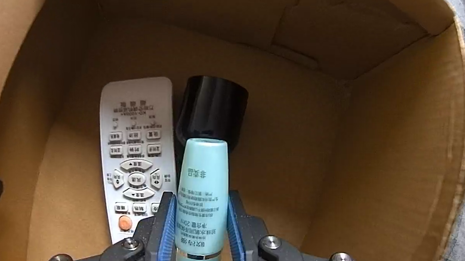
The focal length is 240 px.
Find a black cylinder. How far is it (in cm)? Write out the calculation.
Position in the image: (214, 104)
Endpoints: (181, 106), (242, 121)
Size in pixels = sqrt((242 - 181)^2 + (121 - 106)^2) = 63 px
Real size ≈ 3.5 cm
Distance from the camera = focal length * real size / size in pixels = 240 * 3.5 / 63 = 13.3 cm
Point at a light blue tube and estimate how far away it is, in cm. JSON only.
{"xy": [204, 178], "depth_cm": 10.2}
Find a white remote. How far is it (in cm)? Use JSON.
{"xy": [137, 107], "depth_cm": 13.7}
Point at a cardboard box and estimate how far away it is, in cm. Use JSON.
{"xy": [354, 156], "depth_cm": 12.1}
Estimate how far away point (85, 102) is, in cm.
16.1
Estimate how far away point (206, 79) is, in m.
0.13
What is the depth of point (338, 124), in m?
0.15
